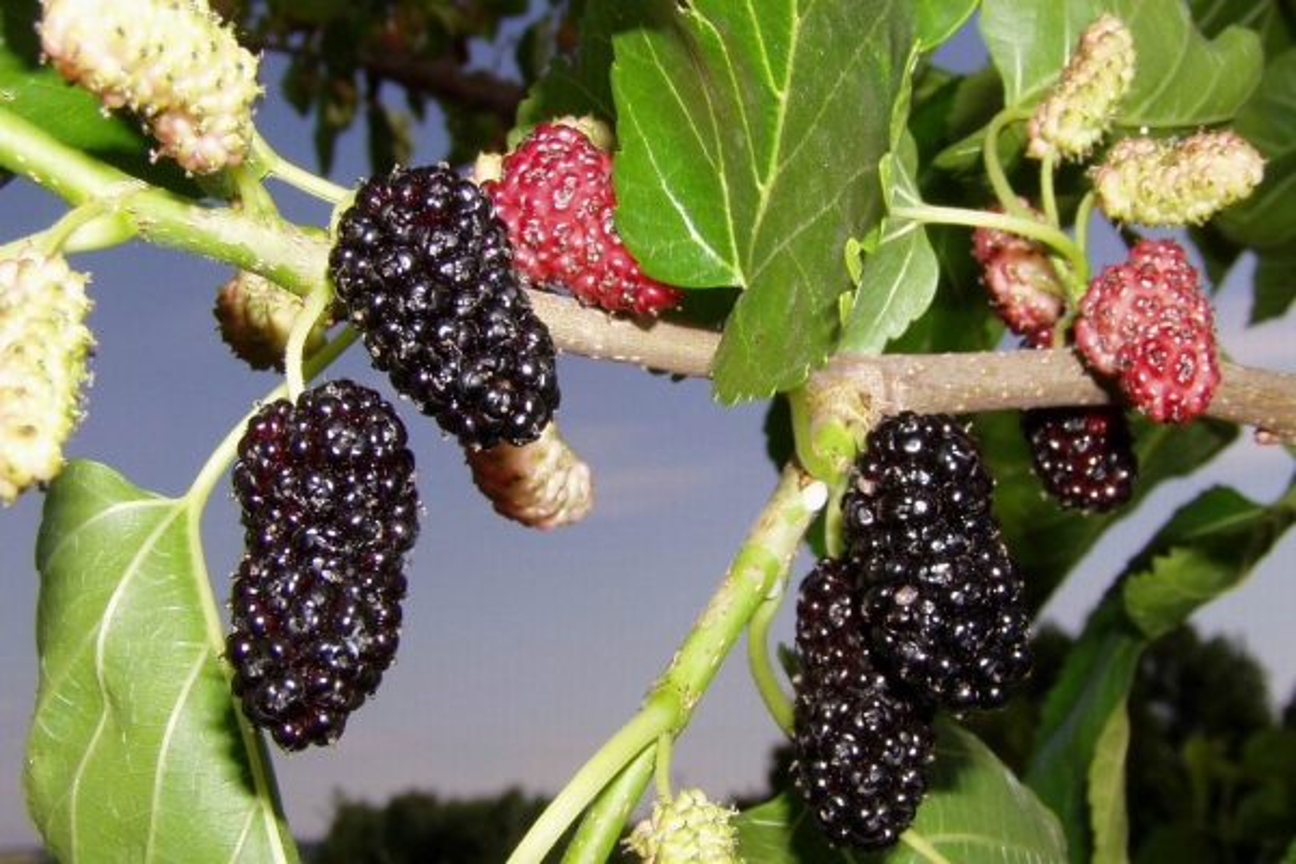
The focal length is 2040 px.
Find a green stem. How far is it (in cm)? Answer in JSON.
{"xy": [1003, 225], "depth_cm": 17.6}
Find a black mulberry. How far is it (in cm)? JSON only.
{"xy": [320, 558], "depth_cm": 14.1}
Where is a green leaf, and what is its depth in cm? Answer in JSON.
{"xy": [940, 828], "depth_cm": 19.0}
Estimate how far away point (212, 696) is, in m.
0.164
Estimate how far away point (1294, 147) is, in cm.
26.2
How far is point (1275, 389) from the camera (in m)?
0.183
